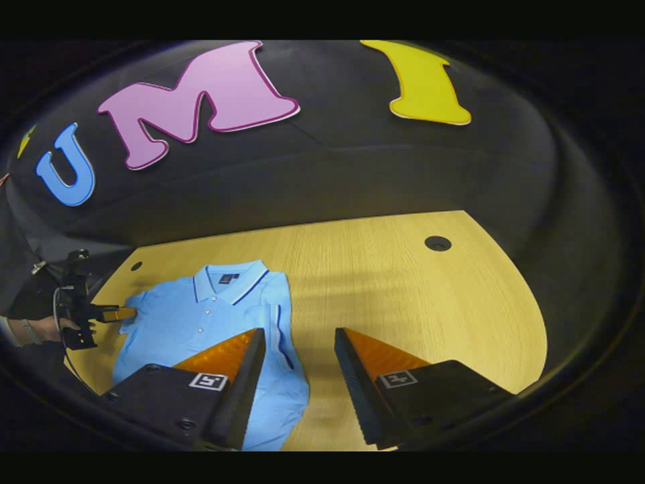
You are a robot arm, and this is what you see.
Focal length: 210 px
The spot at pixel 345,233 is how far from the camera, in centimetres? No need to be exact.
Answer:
About 47cm
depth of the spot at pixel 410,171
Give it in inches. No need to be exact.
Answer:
About 15in
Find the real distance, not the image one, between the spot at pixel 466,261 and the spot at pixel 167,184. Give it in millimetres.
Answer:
About 693mm
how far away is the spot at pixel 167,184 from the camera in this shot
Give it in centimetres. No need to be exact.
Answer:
About 35cm
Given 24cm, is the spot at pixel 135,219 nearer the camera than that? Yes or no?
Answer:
No
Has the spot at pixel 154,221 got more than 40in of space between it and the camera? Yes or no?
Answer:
No
